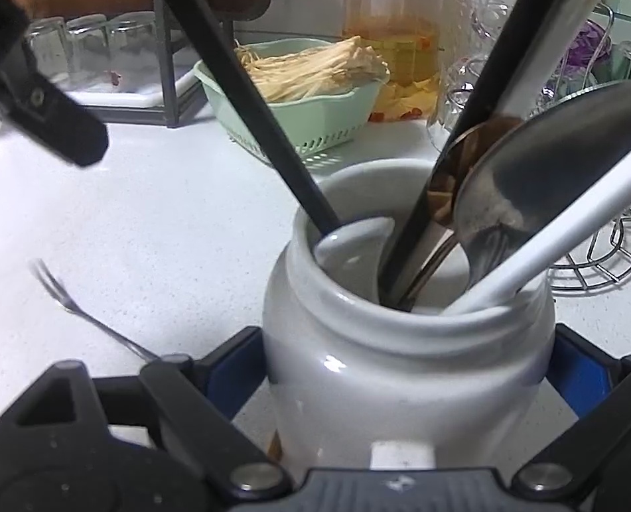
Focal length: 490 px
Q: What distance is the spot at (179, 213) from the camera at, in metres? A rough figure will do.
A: 0.33 m
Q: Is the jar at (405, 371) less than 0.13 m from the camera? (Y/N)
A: Y
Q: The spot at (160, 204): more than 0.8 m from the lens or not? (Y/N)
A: N
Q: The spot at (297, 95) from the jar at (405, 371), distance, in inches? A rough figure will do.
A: 12 in
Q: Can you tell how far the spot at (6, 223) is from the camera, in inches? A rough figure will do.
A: 13 in
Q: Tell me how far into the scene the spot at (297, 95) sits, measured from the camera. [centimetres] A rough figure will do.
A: 34 cm
